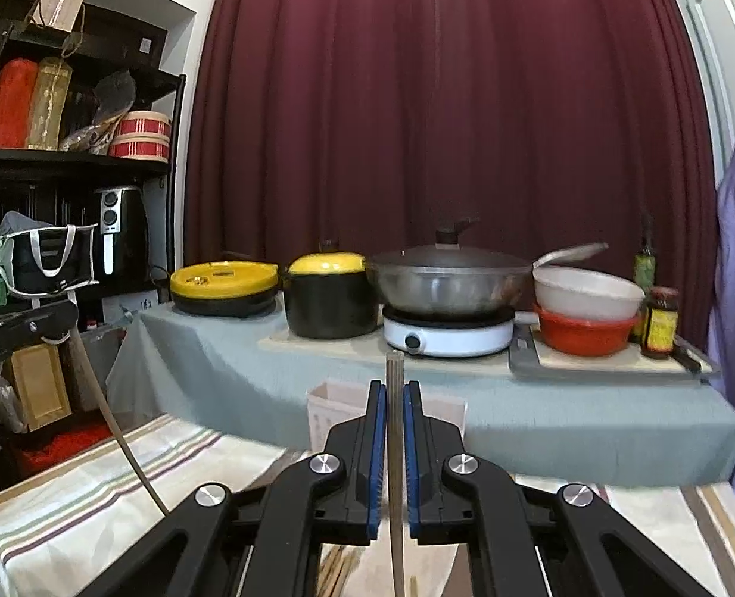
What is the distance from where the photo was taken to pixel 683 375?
1.484ft

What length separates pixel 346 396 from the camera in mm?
460

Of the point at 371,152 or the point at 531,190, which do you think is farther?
the point at 371,152

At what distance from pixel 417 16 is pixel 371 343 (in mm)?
1008

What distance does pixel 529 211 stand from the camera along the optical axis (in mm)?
936

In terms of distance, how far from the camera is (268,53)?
1144 mm

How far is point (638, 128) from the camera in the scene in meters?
0.732

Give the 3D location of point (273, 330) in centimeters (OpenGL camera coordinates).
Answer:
(-22.4, -7.4, -85.6)

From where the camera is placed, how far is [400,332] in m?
0.640

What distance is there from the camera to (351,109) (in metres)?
1.061

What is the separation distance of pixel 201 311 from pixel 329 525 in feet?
2.817

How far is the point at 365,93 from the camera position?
40.04 inches

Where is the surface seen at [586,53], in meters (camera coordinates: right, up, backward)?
(0.617, 0.720, -0.742)

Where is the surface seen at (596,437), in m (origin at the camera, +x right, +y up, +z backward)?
(0.335, -0.206, -0.437)

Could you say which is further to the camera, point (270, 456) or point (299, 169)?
point (299, 169)

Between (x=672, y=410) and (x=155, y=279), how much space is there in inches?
56.57

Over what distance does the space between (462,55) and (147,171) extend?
108.1cm

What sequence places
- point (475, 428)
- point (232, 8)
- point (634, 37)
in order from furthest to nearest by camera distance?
point (232, 8), point (634, 37), point (475, 428)

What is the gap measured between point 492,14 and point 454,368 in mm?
1000

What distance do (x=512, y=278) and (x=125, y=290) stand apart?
110.7cm

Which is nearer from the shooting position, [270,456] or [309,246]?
[270,456]

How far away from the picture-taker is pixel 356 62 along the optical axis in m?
1.005

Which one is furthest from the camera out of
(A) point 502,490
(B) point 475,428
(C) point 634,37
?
(C) point 634,37
